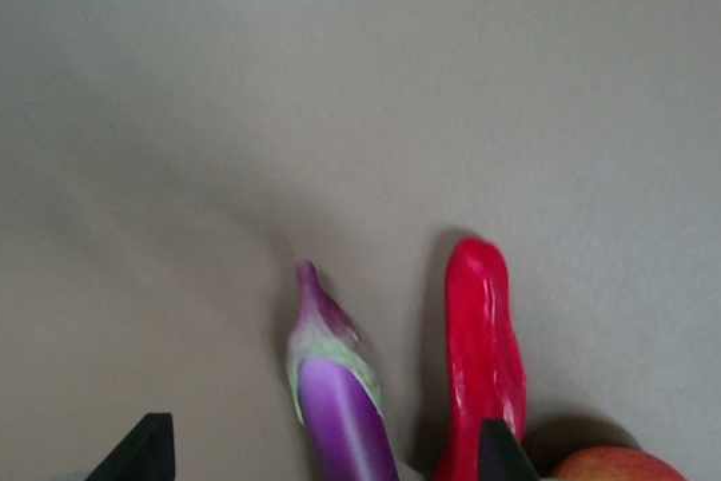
Robot self-check: advance 11 cm in gripper direction; still short of the red chili pepper?
1. Yes
2. No
2.
how far is the red chili pepper off the gripper centerline, left or right?
1. left by 6.4 cm
2. right by 6.4 cm
2.
in gripper-cam coordinates, is the red chili pepper an up move or a down move?
1. up
2. down
1.
